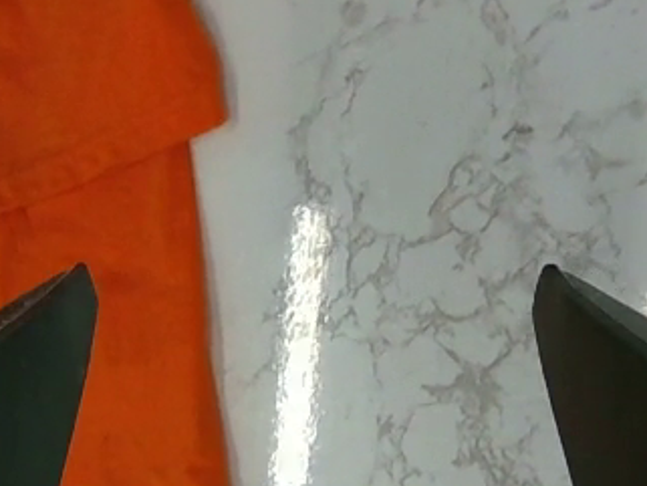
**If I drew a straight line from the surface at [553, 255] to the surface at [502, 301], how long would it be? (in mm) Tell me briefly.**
Straight-line distance, the surface at [553, 255] to the surface at [502, 301]: 29mm.

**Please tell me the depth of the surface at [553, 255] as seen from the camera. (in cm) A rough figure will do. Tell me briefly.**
In this image, the depth of the surface at [553, 255] is roughly 34cm.

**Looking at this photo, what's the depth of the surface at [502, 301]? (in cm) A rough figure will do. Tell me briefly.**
Relative to the camera, the surface at [502, 301] sits at a depth of 34cm.

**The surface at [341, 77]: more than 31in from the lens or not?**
No.

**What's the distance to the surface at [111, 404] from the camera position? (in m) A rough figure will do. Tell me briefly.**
From the viewpoint of this photo, the surface at [111, 404] is 0.40m away.

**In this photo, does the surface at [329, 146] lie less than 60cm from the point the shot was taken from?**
Yes.

